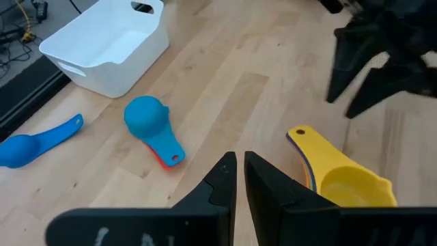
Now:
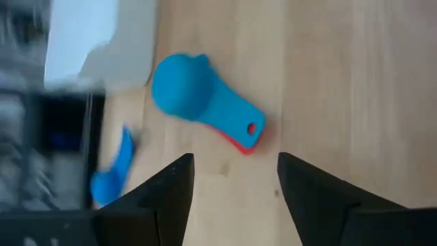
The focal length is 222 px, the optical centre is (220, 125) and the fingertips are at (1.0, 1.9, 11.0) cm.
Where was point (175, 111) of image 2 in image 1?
[135, 129]
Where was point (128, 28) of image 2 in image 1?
[132, 63]
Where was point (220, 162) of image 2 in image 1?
[144, 169]
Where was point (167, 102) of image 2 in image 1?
[133, 122]
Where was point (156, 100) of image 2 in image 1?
[125, 116]
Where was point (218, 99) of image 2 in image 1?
[162, 134]
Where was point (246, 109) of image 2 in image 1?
[176, 147]
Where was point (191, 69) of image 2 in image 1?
[158, 111]
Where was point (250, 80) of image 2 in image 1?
[185, 134]
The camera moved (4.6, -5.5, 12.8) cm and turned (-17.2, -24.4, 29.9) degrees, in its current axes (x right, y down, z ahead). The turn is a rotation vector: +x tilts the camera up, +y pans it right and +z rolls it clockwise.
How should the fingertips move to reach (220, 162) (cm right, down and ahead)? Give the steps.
Same point in image 1: (144, 169)
Lens distortion: small
Corrected for the turn = (144, 169) rotated by (17.2, 24.4, -29.9) degrees = (252, 110)
Shift in y = 110 − 162 = -52 px
Pixels from centre = 110 − 125 = -15 px
Depth = (focal length × move down − pixels from centre × move ahead) / shift = (222 × (-5.5) − (-15) × 12.8) / (-52) = (-1221 − (-192)) / (-52) = -1029 / (-52) = 19.8 cm
Right of the camera = (x − centre x) × depth / focal length = (220 − 220) × 19.8 / 222 = 0.0 cm
Down from the camera = (y − centre y) × depth / focal length = (162 − 125) × 19.8 / 222 = 3.3 cm
From the fingertips = (right, down, depth) − fingertips = (0.0, 3.3, 19.8) − (1.0, 1.9, 11.0) = (-1.0, 1.4, 8.8) cm
Between the fingers? no
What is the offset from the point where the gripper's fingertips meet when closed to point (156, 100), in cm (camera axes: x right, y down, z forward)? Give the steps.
Same point in image 1: (125, 116)
Lens distortion: small
Corrected for the turn = (125, 116) rotated by (17.2, 24.4, -29.9) degrees = (211, 76)
Shift in x = 211 − 156 = 55 px
Pixels from centre = 211 − 220 = -9 px
Depth = (focal length × move right − pixels from centre × move ahead) / shift = (222 × 4.6 − (-9) × 12.8) / 55 = (1021.2 − (-115.2)) / 55 = 1136.4 / 55 = 20.7 cm
Right of the camera = (x − centre x) × depth / focal length = (156 − 220) × 20.7 / 222 = -6.0 cm
Down from the camera = (y − centre y) × depth / focal length = (100 − 125) × 20.7 / 222 = -2.3 cm
From the fingertips = (right, down, depth) − fingertips = (-6.0, -2.3, 20.7) − (1.0, 1.9, 11.0) = (-7.0, -4.2, 9.7) cm
Between the fingers? no
